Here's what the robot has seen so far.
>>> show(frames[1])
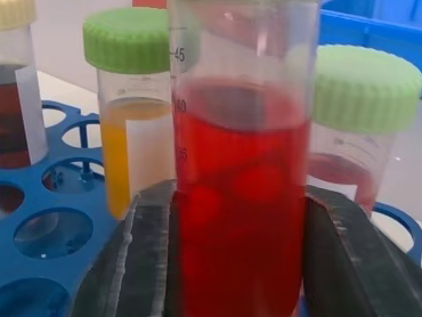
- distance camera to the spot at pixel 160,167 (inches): 6.2
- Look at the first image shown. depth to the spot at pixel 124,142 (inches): 5.9
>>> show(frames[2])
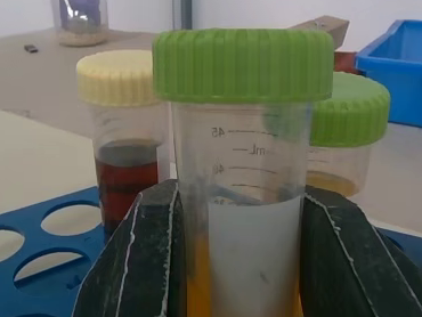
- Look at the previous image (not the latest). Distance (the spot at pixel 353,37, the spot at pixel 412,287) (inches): 13.9
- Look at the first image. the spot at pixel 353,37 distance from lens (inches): 15.0
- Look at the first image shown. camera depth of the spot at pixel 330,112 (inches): 4.5
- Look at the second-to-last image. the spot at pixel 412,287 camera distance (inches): 2.5
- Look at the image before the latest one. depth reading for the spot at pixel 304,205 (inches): 3.4
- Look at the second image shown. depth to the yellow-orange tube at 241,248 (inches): 3.0
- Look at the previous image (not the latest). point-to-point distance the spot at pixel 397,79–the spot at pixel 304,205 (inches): 1.8
